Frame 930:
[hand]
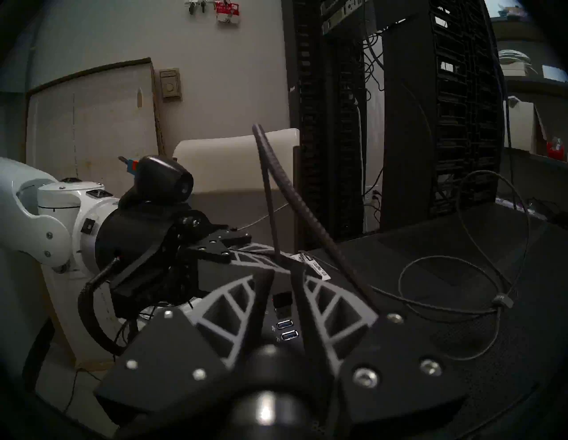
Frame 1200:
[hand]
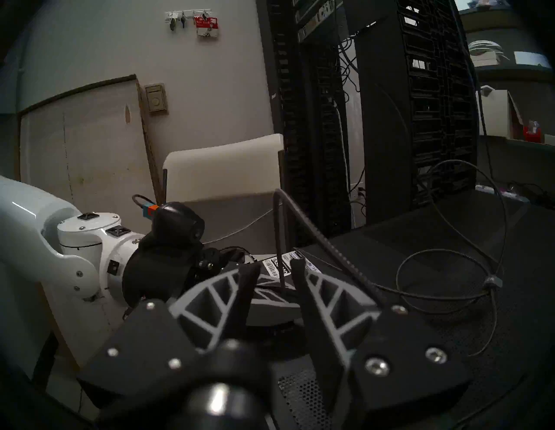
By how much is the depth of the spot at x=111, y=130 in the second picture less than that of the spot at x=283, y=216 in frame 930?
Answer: 419 mm
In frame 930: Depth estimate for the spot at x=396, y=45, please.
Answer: 384 mm
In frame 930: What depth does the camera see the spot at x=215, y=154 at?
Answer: 767 mm
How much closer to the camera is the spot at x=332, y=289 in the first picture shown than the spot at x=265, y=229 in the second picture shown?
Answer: 1090 mm
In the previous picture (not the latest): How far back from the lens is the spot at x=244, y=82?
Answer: 931 mm
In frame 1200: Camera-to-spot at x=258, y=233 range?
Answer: 1171 mm
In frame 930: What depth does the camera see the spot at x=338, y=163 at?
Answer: 1038 mm
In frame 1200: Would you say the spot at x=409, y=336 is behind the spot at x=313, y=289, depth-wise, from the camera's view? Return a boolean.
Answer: False
